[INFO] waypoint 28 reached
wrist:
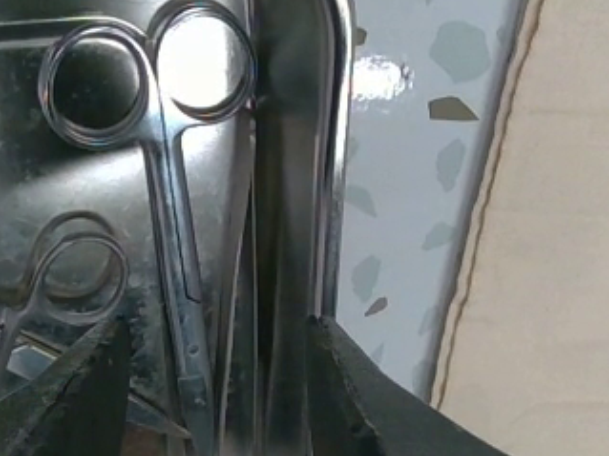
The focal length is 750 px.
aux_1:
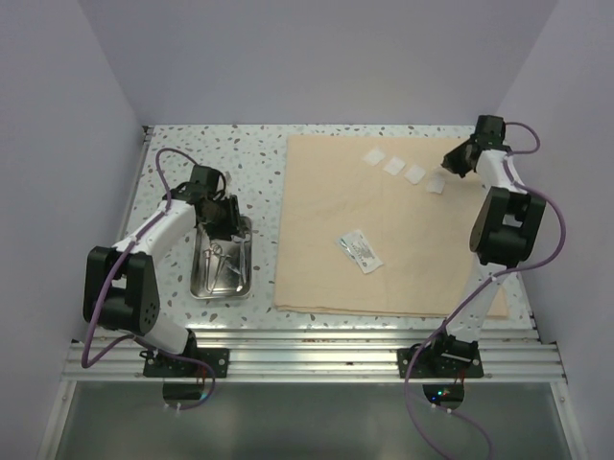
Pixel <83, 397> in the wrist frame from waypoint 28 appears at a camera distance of 101 millimeters.
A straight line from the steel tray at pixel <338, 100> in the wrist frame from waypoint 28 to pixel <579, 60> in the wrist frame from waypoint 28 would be 105 millimeters long.
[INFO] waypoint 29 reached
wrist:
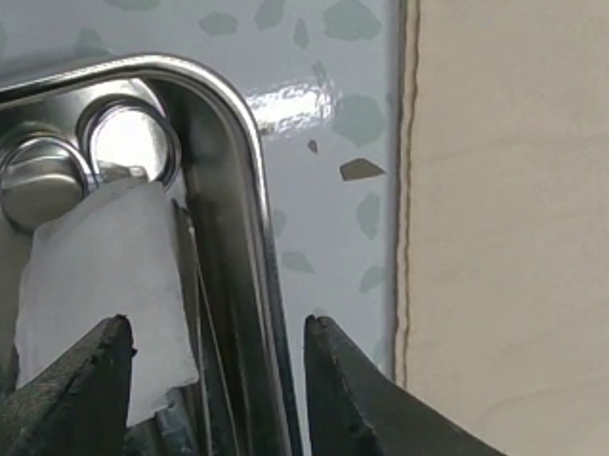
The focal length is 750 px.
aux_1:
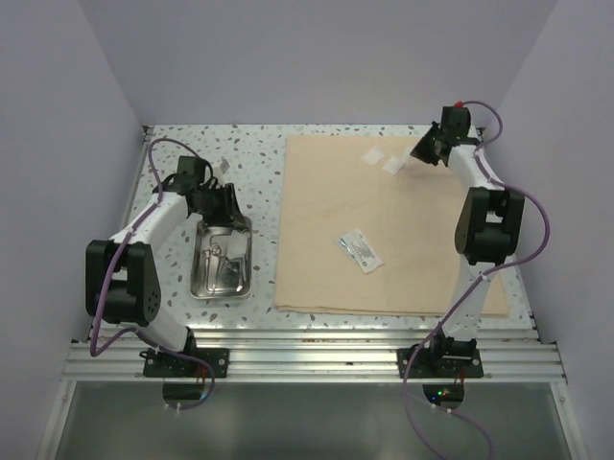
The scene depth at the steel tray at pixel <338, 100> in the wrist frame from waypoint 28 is 158 millimeters.
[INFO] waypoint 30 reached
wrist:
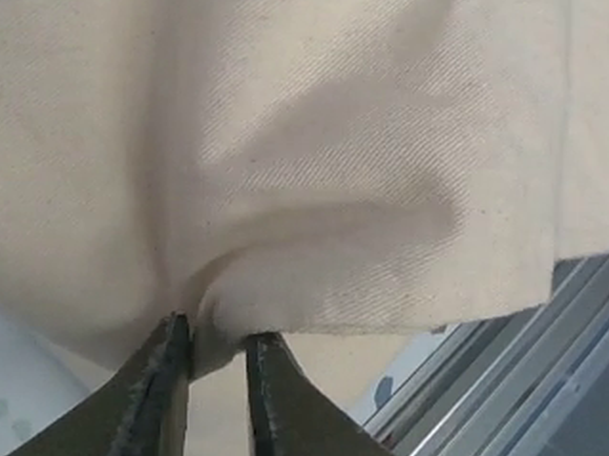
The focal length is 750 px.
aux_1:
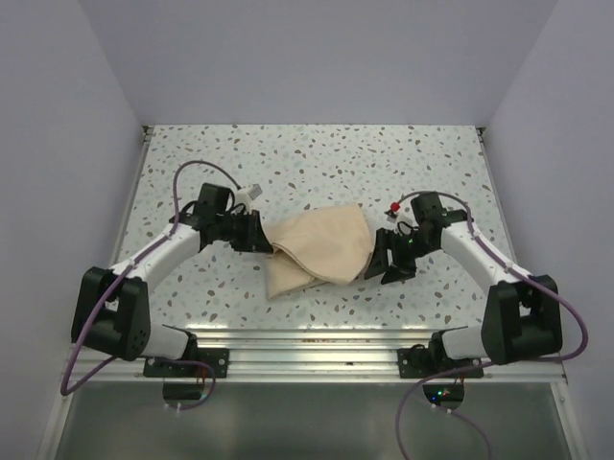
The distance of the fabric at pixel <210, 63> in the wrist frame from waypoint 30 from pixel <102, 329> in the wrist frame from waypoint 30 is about 71 millimeters.
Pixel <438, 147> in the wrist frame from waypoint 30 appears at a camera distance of 153 millimeters.
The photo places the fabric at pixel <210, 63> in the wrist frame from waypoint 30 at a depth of 151 millimeters.
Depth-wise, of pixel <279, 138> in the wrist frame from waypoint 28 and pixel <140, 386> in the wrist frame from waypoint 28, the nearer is pixel <279, 138> in the wrist frame from waypoint 28.
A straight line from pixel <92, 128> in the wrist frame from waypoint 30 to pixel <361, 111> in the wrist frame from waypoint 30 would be 63 millimeters long.
